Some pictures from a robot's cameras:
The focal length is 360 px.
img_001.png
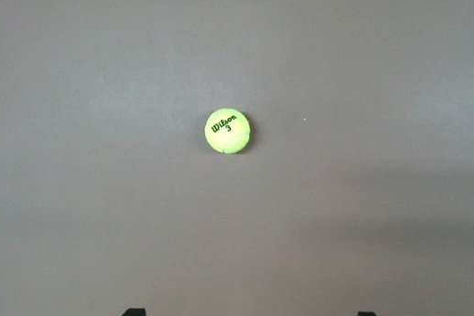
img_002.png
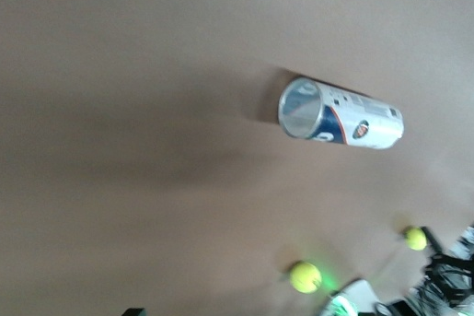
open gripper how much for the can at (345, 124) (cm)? 7.1 cm, roughly.
